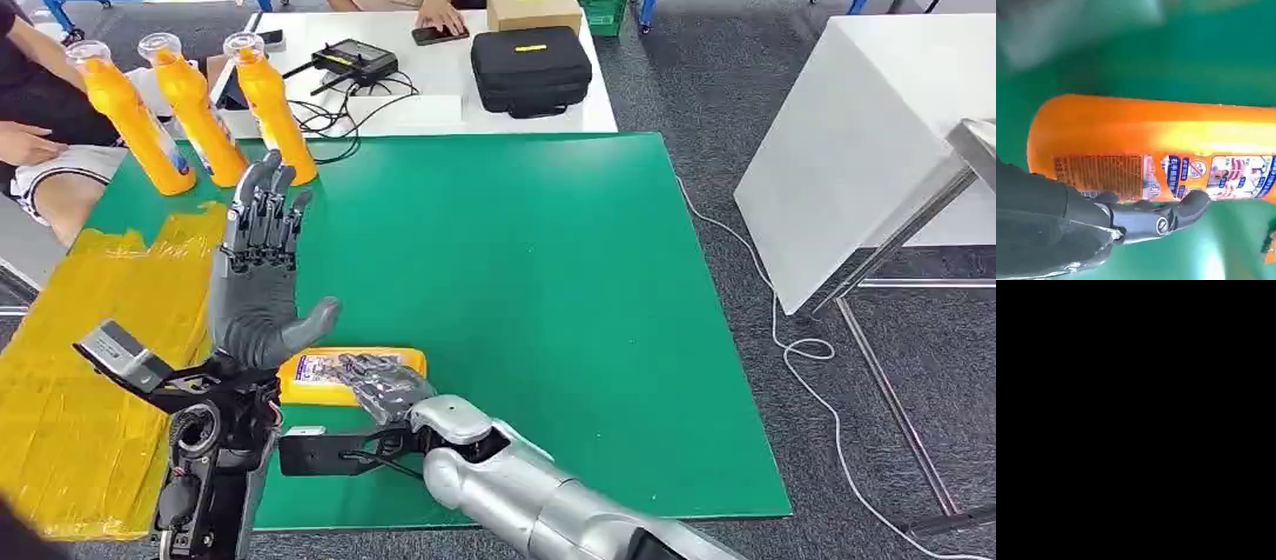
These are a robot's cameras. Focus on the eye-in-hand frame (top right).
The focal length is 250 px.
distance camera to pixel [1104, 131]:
7 inches.
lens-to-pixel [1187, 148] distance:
7 inches.
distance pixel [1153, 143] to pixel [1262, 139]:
3 inches.
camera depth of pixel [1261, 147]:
7 inches.
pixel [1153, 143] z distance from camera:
7 inches.
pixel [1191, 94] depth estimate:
9 inches.
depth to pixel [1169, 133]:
7 inches.
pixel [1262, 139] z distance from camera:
7 inches.
